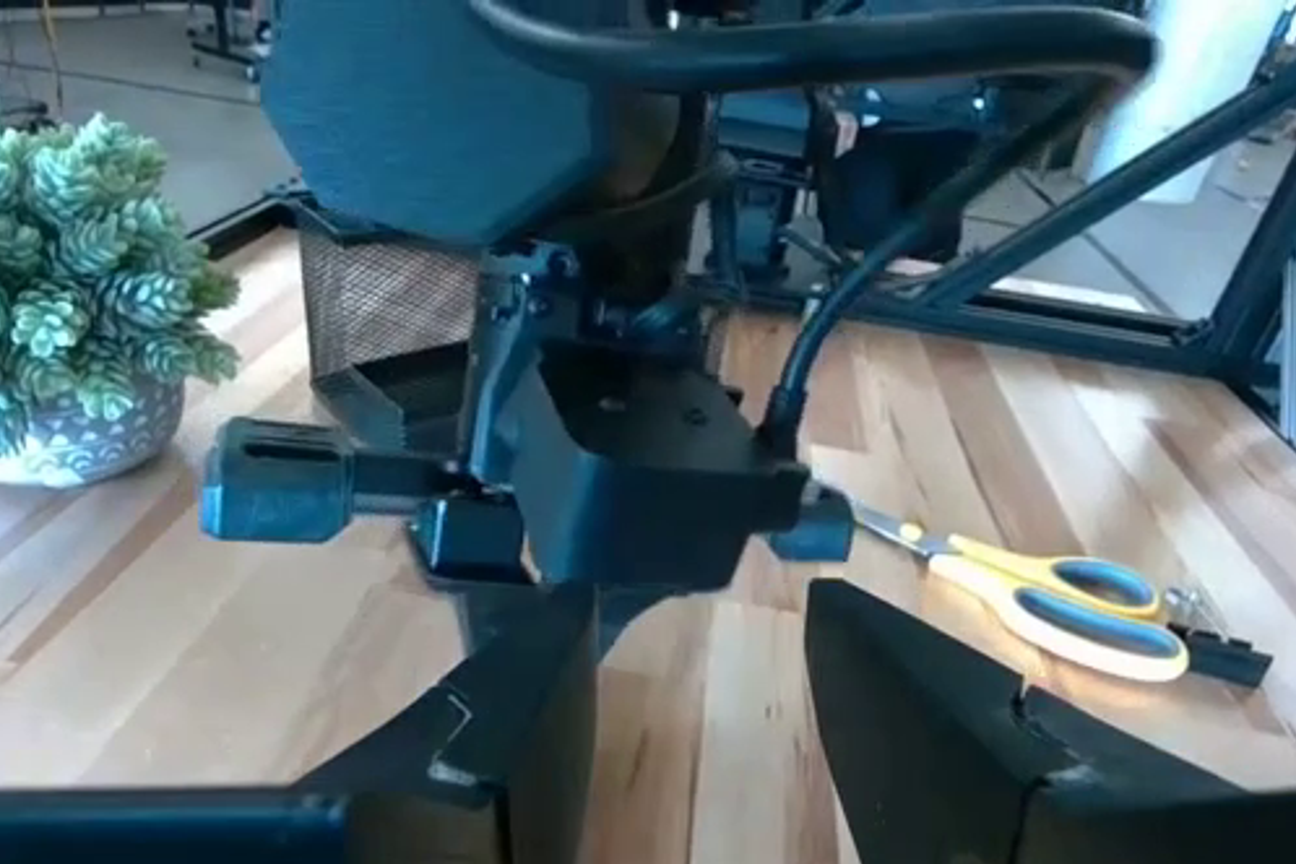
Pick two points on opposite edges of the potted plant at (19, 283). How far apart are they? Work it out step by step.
True size ≈ 13.0 cm
Opposite edges: (19, 131), (19, 480)
Size in pixels = 480 − 131 = 349 px
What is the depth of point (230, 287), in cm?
35.0
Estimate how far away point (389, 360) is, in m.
0.42
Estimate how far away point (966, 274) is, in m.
0.61
